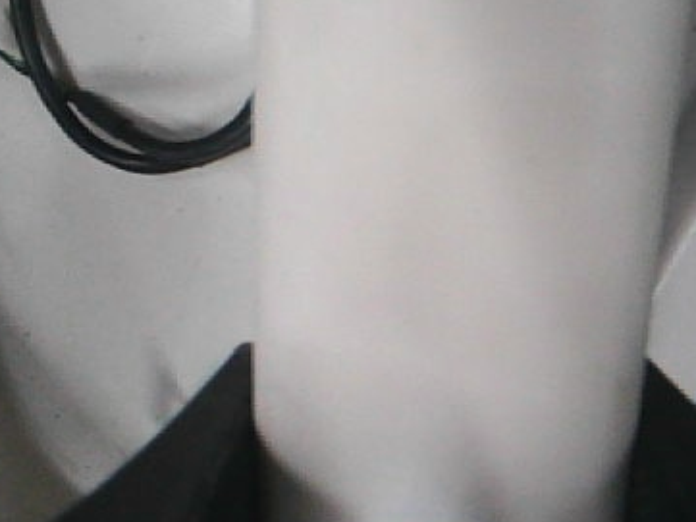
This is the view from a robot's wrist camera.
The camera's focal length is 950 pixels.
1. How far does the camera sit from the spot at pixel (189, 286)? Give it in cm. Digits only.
20.4
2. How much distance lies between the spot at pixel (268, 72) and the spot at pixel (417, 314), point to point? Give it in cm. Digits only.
3.0
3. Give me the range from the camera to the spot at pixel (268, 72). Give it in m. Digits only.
0.098
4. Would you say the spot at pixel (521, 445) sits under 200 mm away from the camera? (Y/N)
Y.
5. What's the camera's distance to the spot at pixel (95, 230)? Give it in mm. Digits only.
208
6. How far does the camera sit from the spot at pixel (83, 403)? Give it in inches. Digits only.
8.8
